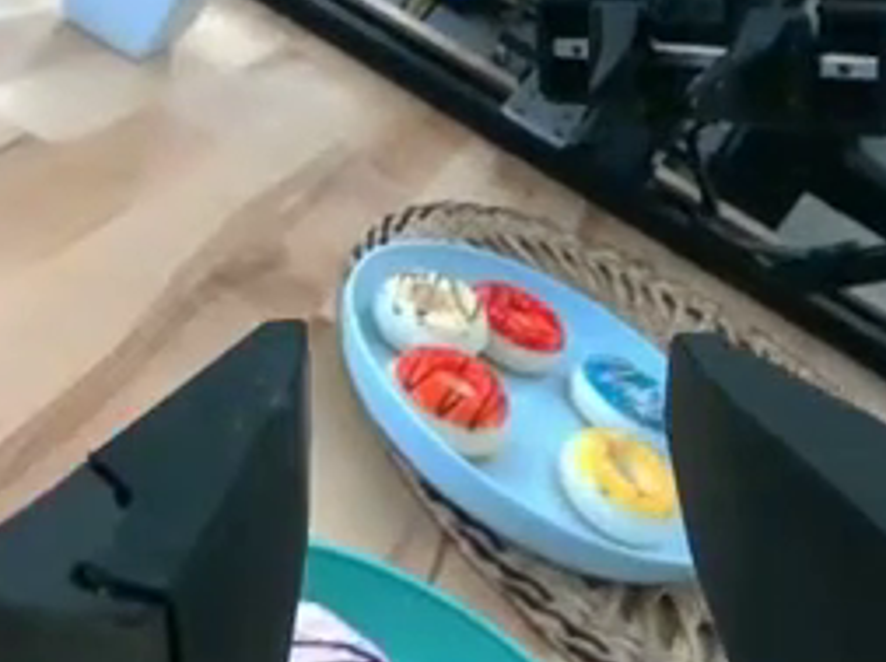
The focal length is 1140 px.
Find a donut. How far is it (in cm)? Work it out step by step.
Location: (450, 383)
Edges: (415, 350), (502, 437)
Apparent span = sqrt((502 - 415)**2 + (437 - 350)**2) = 123 px
Actual span ~ 4.3 cm
Depth = focal length * actual span / apparent span = 1140 * 4.3 / 123 = 39.9 cm
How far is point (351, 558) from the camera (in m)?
0.297
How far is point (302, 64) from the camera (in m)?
0.592
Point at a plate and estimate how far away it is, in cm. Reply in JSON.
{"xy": [506, 488], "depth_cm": 35.3}
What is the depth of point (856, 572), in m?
0.074
